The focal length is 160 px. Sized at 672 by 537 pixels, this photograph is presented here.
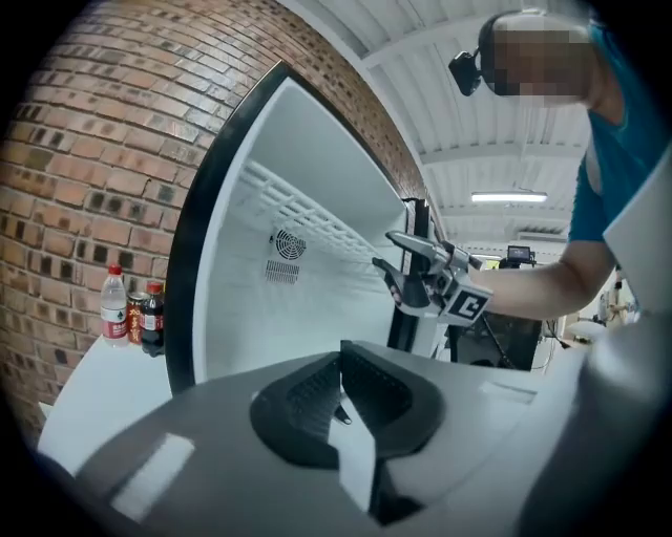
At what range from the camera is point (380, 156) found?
37.34 inches

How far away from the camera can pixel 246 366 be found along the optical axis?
0.293 meters

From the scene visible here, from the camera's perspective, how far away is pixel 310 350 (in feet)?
1.408

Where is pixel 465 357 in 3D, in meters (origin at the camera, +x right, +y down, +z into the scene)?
(0.520, 0.370, 0.492)

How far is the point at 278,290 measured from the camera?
0.351 m

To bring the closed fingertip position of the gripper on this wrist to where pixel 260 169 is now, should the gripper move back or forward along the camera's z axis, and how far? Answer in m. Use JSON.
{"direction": "forward", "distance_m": 0.024}

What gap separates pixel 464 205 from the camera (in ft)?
9.144

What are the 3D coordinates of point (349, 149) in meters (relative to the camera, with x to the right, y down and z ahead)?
(0.017, -0.186, 0.217)

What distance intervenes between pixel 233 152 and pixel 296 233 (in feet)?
0.844

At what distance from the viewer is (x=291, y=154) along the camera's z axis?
0.746ft

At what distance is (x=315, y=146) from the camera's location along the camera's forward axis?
0.690ft

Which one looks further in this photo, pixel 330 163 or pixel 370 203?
pixel 370 203

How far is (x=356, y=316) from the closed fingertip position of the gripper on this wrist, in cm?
32.1

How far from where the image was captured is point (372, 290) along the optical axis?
399 millimetres

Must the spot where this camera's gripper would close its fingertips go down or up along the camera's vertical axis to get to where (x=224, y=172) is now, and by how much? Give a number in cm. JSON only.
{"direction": "up", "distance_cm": 12.3}

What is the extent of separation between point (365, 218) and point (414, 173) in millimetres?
1603

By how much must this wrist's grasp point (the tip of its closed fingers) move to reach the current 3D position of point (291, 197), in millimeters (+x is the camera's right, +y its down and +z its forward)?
(-66, -139, 71)

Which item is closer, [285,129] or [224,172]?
[224,172]

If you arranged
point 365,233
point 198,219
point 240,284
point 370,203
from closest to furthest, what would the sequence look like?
point 198,219 → point 240,284 → point 370,203 → point 365,233

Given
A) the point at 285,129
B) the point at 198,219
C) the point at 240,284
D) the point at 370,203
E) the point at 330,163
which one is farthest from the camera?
the point at 370,203

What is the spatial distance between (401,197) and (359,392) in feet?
1.268

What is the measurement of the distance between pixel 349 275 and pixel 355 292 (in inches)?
2.10

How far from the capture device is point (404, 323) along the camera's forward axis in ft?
1.133

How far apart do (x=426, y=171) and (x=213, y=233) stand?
9.455 feet

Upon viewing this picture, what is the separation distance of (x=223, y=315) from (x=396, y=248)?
1.338ft

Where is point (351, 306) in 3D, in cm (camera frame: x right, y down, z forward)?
(3.6, 11.2, 43.4)
